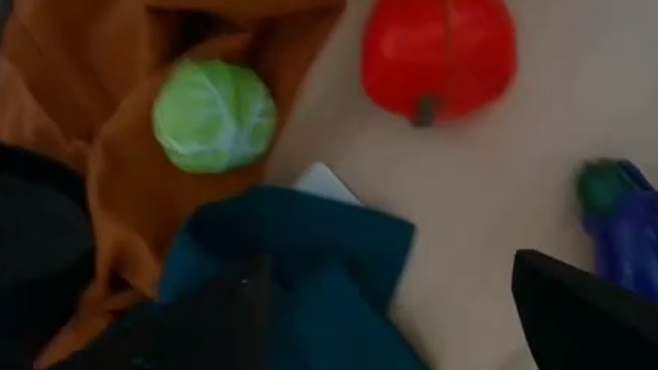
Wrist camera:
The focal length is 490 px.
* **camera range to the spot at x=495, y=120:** 0.197 m
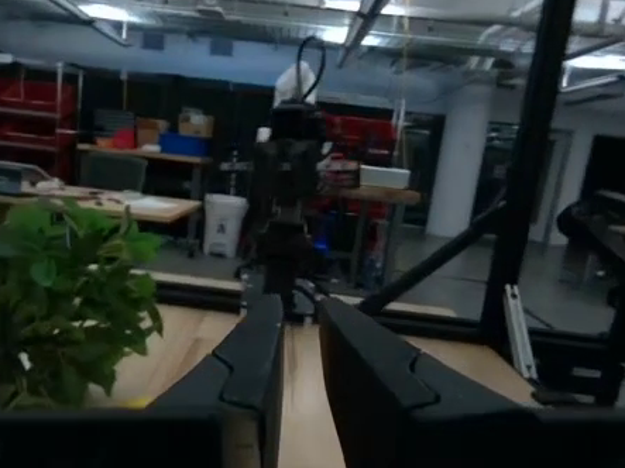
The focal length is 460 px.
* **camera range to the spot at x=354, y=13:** 4.322 m
